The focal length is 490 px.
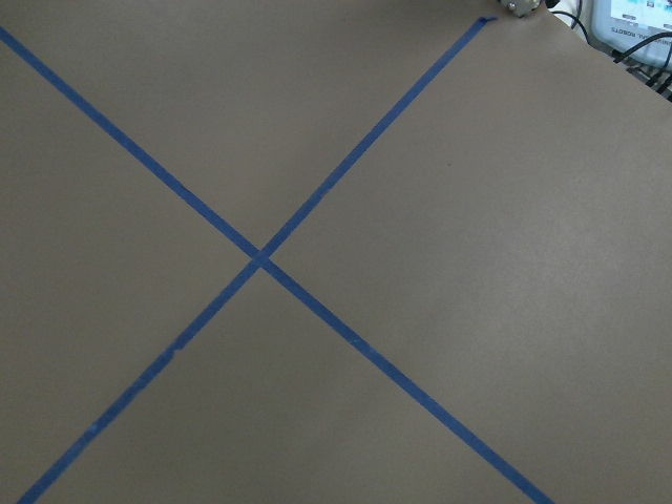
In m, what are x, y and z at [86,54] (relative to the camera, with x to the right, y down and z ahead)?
(-0.243, -0.190, 0.469)

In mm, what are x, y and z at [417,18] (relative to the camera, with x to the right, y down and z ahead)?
(84, -242, 506)

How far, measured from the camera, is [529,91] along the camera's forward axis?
0.49 m

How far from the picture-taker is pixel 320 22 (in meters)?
0.50

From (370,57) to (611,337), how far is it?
347 millimetres

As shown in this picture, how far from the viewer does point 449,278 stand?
42.9 centimetres

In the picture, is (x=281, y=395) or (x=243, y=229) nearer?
(x=281, y=395)

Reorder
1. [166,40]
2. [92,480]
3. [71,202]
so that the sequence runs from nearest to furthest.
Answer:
[92,480], [71,202], [166,40]

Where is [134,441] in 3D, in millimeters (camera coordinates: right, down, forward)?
(-156, 148, 375)

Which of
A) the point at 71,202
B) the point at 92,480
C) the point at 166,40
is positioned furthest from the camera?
the point at 166,40

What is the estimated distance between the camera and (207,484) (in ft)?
1.21

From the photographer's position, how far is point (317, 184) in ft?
1.46

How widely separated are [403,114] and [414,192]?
8.2 cm

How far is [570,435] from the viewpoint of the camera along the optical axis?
398mm

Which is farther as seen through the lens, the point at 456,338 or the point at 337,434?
the point at 456,338

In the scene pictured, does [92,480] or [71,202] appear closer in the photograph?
[92,480]

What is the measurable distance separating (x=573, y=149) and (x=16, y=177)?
0.52 metres

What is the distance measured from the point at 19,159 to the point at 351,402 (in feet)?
1.19

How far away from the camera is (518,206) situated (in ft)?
1.49

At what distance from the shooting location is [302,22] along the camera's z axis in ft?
1.62

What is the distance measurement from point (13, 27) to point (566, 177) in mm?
557

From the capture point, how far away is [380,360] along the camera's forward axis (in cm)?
40.5

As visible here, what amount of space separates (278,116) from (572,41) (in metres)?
0.32
